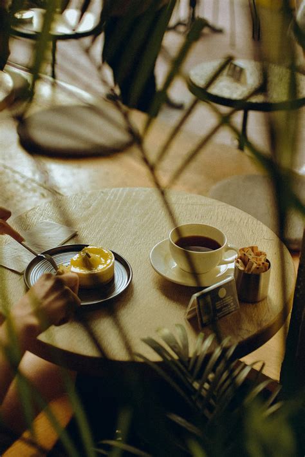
<question>Report the depth value at the white saucer. Use m.</question>
<answer>1.37 m</answer>
<question>What is the depth value of the white coffee cup in m?</question>
<answer>1.38 m</answer>
<question>How far away from the viewer does the metal fork @ (x=41, y=255) sit in m?</question>
<answer>1.39 m</answer>
<question>Depth of the dark rimmed plate @ (x=83, y=293) from the viewer in m?</question>
<answer>1.33 m</answer>
<question>Give the 3D distance separating the surface at (x=278, y=57) and the dark rimmed plate @ (x=83, y=293). Use m.</question>
<answer>0.66 m</answer>
<question>Compute the depth of the yellow dessert in camera coordinates. Use m.</question>
<answer>1.33 m</answer>
